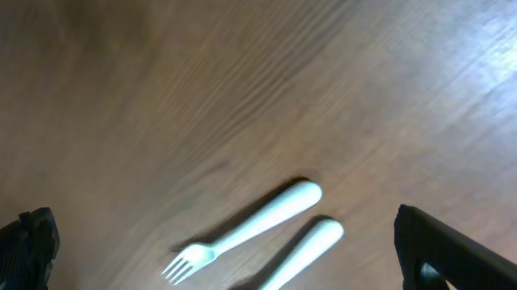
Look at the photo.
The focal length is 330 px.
(1) From the wrist camera, does the fork at (245,235) show up left or right of the gripper?
Solution: right
(2) How far is the fork at (245,235) in front of your fingers, counting only the direction they point? Use inches. Roughly is fine. Write numbers in words.
Solution: five inches
